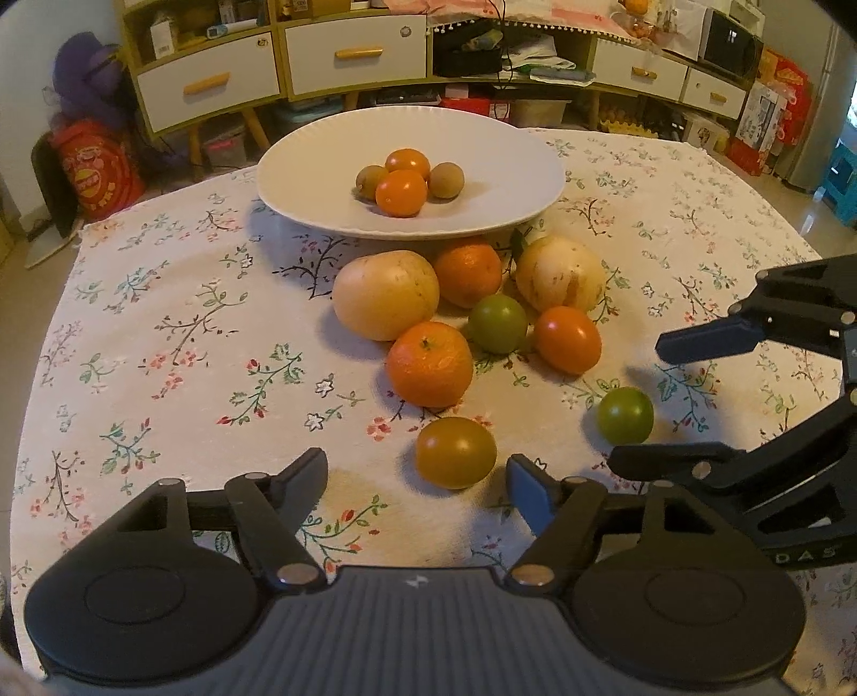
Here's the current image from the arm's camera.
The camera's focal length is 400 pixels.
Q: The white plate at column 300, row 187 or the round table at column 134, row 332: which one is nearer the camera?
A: round table
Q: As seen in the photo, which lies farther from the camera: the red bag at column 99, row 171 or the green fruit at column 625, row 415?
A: red bag
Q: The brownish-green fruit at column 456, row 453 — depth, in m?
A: 0.145
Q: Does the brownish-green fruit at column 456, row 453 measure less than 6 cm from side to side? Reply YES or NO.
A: YES
